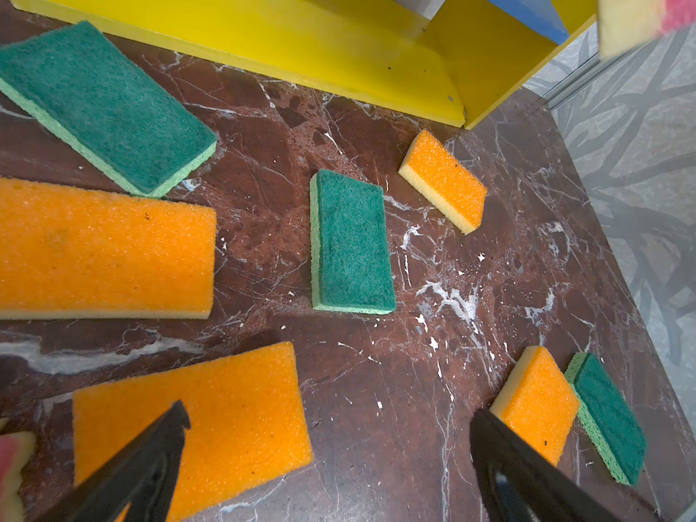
Prompt: The spot at 404,28 — depth? Use cm.
Response: 45.0 centimeters.

Prompt: farther from camera: the orange sponge at 200,420 than the green-topped sponge at 101,103? Write 1 for yes and 0 for no.
Response: 0

Prompt: What's the spatial distance between the orange sponge at 200,420 and the spot at 333,230? Use cm.
Response: 15.5 centimeters.

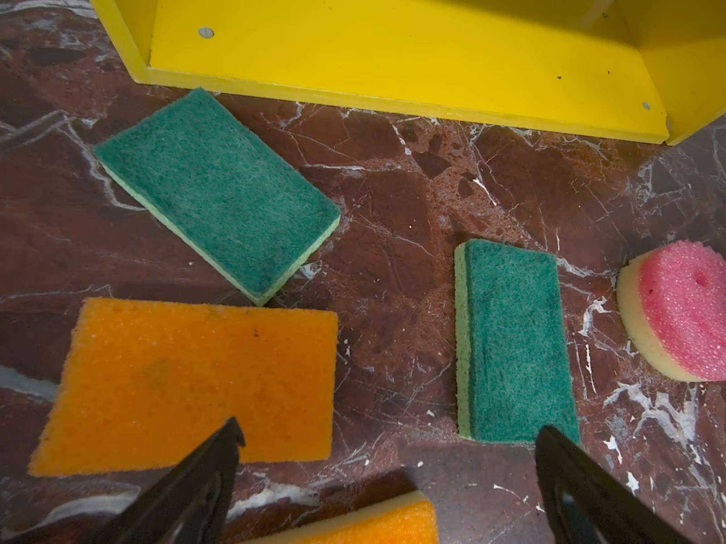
Prompt: The green-topped sponge at 513,338 — depth? Use cm.
Response: 18.5 centimeters.

Prompt: farther from camera: the spot at 41,444 than the spot at 463,231? Write 1 for yes and 0 for no.
Response: 0

Prompt: What's the spatial distance between the green-topped sponge at 513,338 and the spot at 463,231? Use cm.
Response: 8.2 centimeters.

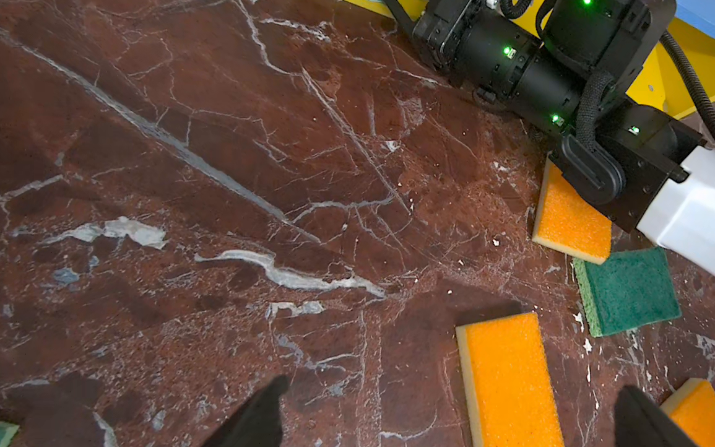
Prompt: The spot at 558,98 — depth? Use cm.
Response: 28.3 centimeters.

Prompt: What's the spatial distance between the orange sponge at 512,408 and the spot at 77,198? Use cm.
Response: 31.4 centimeters.

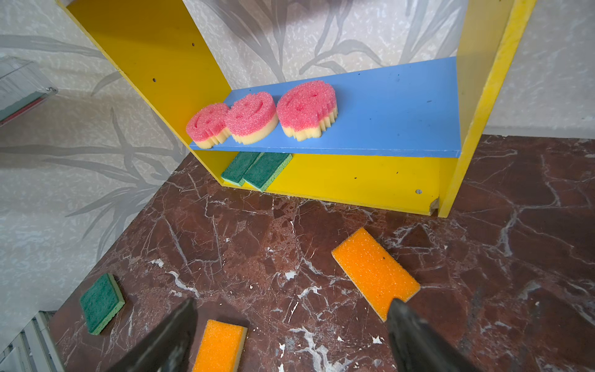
Prompt: The spot at 419,348 — depth? Use cm.
Response: 7.1 centimeters.

Prompt: What's the spatial distance between the spot at 116,325 and the orange sponge at 375,273? Use cm.
Response: 54.0 centimeters.

